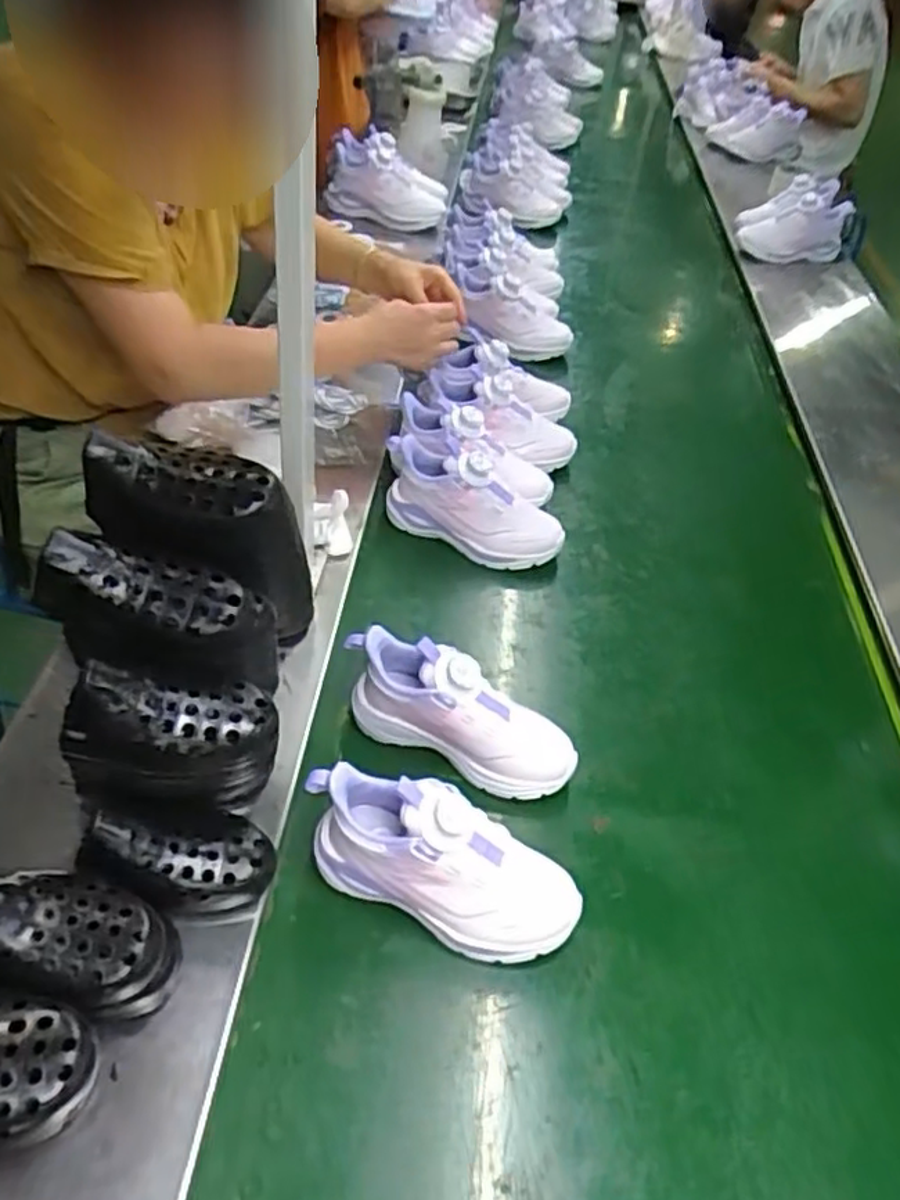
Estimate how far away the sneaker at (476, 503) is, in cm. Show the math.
Edges: (391, 457), (565, 535)
Real size parallel to the image plane ≈ 20.9 cm
Size in pixels = √((565 - 391)² + (535 - 457)²) = 191 px
Focal length ≈ 820 px
Distance = focal length × real size / size in pixels = 820 × 20.9 / 191 = 89.7 cm
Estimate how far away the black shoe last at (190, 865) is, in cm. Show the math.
Edges: (78, 860), (275, 869)
Real size parallel to the image plane ≈ 13.8 cm
Size in pixels = √((275 - 78)² + (869 - 860)²) = 197 px
Distance = focal length × real size / size in pixels = 820 × 13.8 / 197 = 57.4 cm
